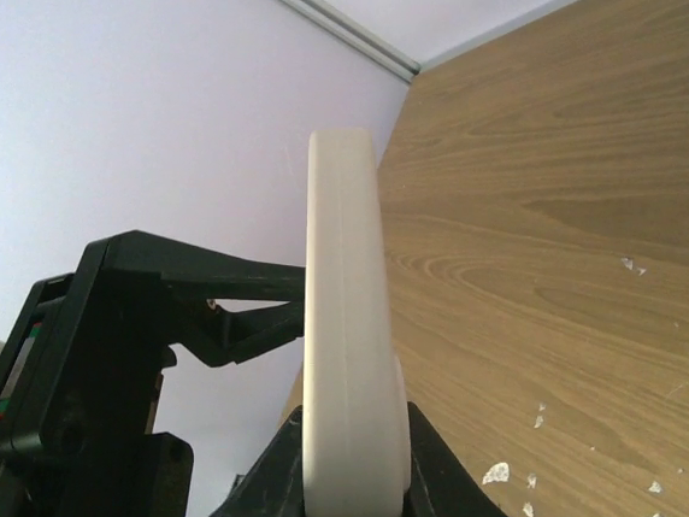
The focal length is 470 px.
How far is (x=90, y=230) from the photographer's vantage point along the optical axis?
0.645 m

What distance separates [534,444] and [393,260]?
303 millimetres

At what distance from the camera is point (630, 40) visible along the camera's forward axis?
378 millimetres

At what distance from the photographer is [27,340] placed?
0.140 metres

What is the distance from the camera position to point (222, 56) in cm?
68.5

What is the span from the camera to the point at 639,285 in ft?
0.976

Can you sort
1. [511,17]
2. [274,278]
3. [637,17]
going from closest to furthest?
[274,278] < [637,17] < [511,17]

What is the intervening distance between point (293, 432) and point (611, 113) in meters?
0.392

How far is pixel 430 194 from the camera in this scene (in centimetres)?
56.6

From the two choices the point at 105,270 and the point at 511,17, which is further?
the point at 511,17

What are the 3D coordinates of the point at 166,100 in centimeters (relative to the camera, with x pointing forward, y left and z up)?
(66.4, 24.8, 22.0)

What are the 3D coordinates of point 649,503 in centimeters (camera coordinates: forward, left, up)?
(24.8, -16.6, -13.3)

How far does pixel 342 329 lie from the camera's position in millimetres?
66

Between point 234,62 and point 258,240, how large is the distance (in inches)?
10.35

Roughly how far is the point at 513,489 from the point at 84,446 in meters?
0.294

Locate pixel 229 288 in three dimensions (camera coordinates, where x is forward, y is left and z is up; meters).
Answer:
(0.148, 0.036, -0.009)

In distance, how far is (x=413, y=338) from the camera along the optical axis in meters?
0.491

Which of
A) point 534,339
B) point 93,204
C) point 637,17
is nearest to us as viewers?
point 534,339

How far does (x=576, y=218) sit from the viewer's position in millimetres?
361

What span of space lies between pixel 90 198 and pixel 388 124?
0.465 m

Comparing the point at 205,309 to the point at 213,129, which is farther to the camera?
the point at 213,129

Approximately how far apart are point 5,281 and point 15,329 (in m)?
0.578
